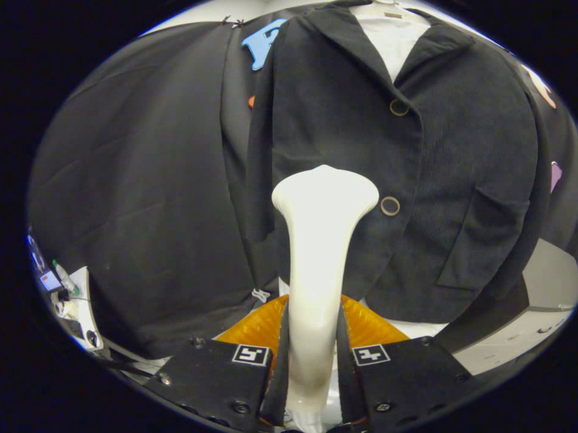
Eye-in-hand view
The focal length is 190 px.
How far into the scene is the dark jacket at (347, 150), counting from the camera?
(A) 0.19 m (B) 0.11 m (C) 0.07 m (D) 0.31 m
(A)
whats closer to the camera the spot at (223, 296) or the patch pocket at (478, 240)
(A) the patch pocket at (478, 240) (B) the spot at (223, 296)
(A)
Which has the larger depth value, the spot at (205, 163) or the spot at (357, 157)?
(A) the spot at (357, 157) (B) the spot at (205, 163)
(B)
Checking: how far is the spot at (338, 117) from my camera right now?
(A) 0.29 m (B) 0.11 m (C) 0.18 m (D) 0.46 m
(C)
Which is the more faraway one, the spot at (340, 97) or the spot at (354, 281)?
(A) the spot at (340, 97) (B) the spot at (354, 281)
(B)
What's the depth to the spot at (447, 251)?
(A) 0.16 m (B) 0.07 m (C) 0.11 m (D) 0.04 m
(A)
